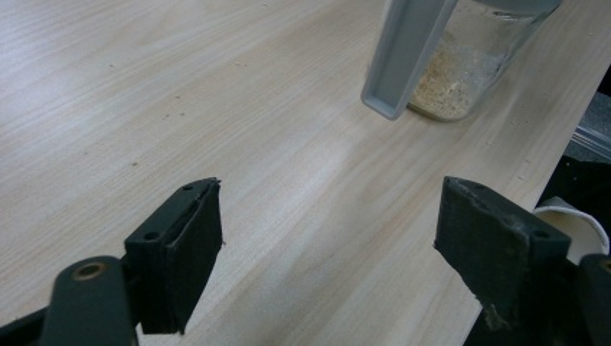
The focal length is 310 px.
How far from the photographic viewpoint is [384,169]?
0.536 feet

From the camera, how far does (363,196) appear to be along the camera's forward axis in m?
0.154

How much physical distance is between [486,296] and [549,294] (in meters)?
0.013

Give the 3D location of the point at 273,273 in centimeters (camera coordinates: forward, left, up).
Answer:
(13.1, 1.4, -4.2)

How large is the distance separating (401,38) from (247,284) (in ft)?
0.389

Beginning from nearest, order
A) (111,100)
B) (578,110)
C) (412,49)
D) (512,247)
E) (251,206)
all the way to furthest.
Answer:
(512,247)
(412,49)
(251,206)
(111,100)
(578,110)

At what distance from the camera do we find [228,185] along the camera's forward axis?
0.151 metres

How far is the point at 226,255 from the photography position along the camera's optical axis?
13.3 cm

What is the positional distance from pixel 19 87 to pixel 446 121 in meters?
0.243

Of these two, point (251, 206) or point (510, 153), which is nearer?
point (251, 206)

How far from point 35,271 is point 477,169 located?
210 mm

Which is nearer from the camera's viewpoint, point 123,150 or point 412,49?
point 412,49

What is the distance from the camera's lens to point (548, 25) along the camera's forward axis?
0.834ft

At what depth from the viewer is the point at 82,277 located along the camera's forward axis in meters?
0.061

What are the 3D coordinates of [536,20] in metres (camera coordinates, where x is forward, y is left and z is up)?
(0.133, -0.099, 0.065)

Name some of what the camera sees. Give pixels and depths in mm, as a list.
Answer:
- jar [461,71]: 155 mm
- lid [404,58]: 131 mm

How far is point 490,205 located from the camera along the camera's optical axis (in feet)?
0.249

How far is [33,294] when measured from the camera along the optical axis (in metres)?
0.119
